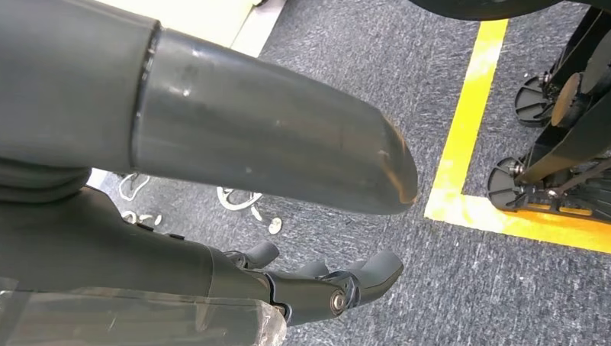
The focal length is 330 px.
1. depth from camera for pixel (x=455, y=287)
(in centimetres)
51.5 centimetres, roughly.
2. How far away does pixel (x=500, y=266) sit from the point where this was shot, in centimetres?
Close to 49.0 centimetres.
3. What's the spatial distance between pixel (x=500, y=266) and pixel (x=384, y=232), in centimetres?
Best guess: 20.4 centimetres.
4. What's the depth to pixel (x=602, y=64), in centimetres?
I'd estimate 26.3 centimetres.
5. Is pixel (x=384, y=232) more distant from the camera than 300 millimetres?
Yes
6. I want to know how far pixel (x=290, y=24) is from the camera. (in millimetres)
Roughly 1177 millimetres.
